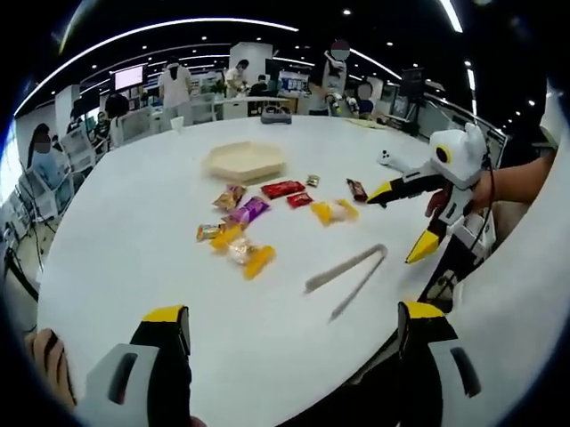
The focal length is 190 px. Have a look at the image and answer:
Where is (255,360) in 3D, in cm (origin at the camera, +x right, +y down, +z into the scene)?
(-3.3, 13.6, 14.1)

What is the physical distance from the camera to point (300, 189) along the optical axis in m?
0.375

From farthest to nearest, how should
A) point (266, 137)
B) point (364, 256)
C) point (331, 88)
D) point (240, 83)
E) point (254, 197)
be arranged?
1. point (240, 83)
2. point (331, 88)
3. point (266, 137)
4. point (254, 197)
5. point (364, 256)

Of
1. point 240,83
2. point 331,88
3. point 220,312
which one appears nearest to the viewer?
point 220,312

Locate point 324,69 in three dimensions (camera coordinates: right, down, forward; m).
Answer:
(0.302, -1.303, 1.244)

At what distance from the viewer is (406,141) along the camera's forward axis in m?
1.116

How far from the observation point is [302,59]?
4139 mm

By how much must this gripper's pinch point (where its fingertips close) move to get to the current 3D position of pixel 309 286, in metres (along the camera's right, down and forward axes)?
(0.026, 0.031, 0.090)

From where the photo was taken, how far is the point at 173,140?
65.7 centimetres

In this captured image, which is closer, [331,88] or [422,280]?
[422,280]

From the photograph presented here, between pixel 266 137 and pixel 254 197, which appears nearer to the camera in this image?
pixel 254 197

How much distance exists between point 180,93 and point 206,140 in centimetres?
181.5

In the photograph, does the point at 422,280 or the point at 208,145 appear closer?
the point at 422,280

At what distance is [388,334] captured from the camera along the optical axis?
164 mm

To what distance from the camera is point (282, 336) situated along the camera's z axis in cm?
16.4

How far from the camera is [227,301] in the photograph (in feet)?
0.618

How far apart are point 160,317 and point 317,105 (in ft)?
5.930

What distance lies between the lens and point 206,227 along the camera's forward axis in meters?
0.261

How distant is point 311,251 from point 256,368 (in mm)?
169

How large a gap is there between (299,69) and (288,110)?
5.137m

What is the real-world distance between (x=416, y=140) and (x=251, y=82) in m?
4.089

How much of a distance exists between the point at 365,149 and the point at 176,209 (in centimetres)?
71.6

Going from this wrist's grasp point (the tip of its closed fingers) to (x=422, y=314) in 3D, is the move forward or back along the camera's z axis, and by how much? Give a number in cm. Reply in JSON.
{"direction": "back", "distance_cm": 5.1}

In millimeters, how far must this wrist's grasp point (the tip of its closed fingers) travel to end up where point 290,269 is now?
109

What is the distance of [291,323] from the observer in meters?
0.177

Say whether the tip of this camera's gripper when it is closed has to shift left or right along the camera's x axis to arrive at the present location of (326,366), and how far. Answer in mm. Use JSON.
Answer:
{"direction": "right", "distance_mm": 38}

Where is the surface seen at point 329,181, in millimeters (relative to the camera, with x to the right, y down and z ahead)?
(91, -86, 425)
